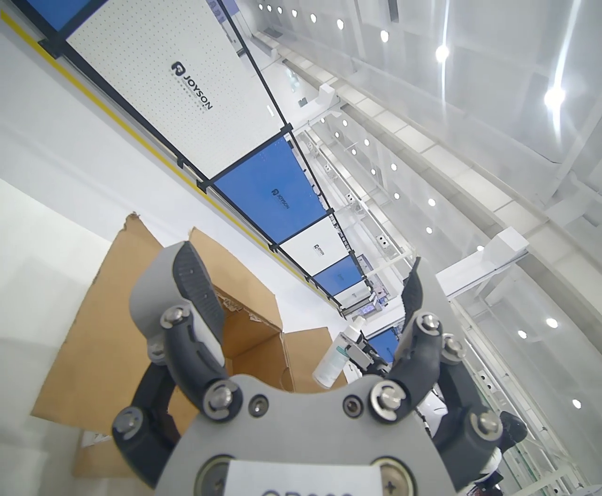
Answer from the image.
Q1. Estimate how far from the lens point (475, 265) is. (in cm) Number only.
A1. 603.2

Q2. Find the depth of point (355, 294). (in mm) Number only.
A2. 6137

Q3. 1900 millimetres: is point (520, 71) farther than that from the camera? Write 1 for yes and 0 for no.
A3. 1

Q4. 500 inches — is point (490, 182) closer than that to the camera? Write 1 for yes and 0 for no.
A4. 1

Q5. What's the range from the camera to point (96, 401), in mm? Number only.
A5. 159

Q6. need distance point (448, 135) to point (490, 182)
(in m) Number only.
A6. 1.870

